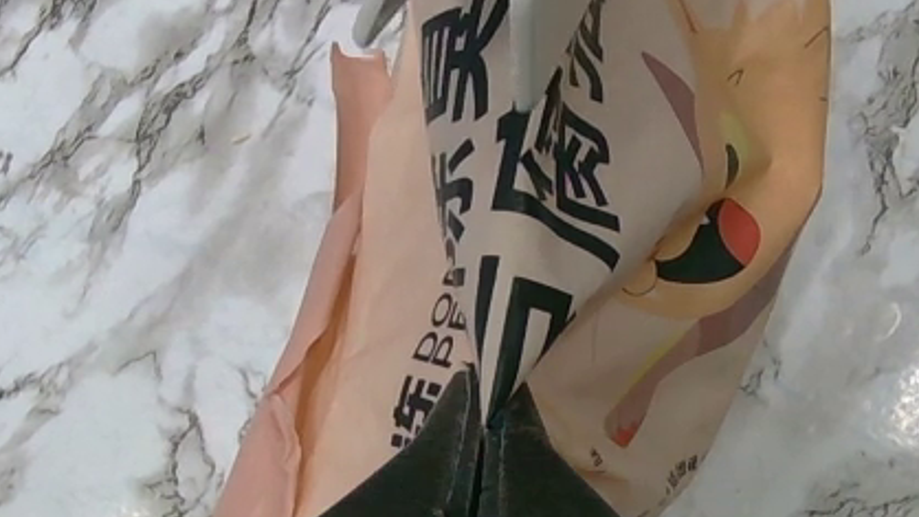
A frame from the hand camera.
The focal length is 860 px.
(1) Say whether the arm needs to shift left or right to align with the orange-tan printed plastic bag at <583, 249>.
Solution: Right.
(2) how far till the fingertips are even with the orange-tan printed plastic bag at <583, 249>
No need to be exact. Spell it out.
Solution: Five millimetres.
